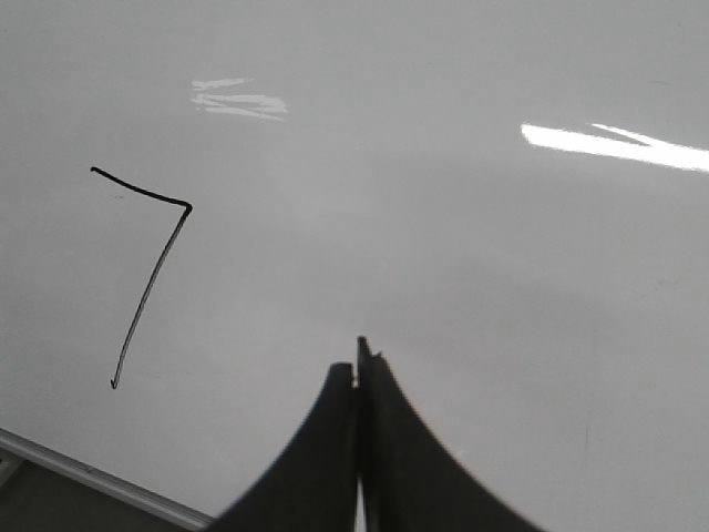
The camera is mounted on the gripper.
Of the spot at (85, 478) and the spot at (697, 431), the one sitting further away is the spot at (85, 478).
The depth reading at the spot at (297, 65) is 34.7 centimetres.
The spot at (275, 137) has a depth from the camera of 36.0 centimetres.
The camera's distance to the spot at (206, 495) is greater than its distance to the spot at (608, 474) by 10.6 centimetres.
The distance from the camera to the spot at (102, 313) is 43.3 centimetres.
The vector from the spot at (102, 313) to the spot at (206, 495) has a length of 16.4 centimetres.
